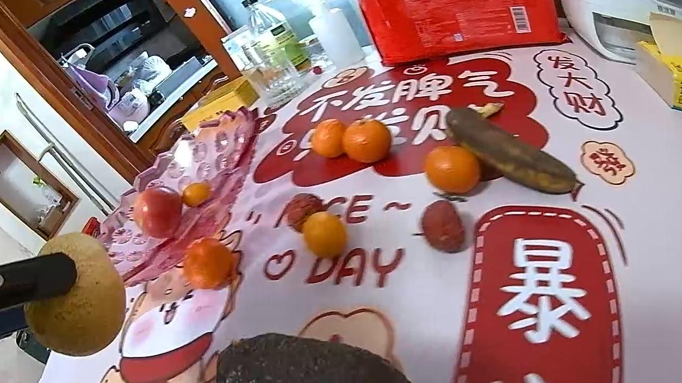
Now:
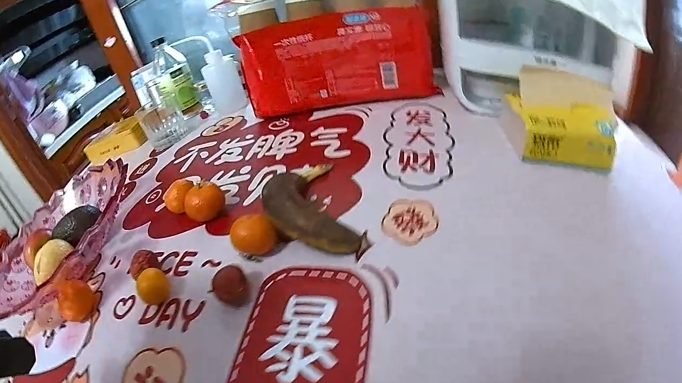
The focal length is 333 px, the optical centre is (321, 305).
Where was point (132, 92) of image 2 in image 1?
[226, 58]
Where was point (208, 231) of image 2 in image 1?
[379, 172]
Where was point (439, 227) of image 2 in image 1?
[635, 170]
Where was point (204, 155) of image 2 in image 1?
[337, 103]
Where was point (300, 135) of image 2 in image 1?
[447, 78]
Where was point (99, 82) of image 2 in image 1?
[174, 69]
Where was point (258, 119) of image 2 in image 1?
[387, 67]
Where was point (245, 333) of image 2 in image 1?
[471, 284]
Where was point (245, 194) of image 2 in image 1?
[410, 133]
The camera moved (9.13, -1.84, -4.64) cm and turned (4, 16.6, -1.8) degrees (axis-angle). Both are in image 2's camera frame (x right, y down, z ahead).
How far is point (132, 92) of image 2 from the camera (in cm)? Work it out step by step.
Same point in image 1: (226, 58)
Lens distortion: too large to triangulate
Estimated depth ≈ 59.9 cm
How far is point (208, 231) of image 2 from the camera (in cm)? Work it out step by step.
Same point in image 1: (379, 172)
Lens distortion: too large to triangulate
Estimated depth ≈ 33.0 cm
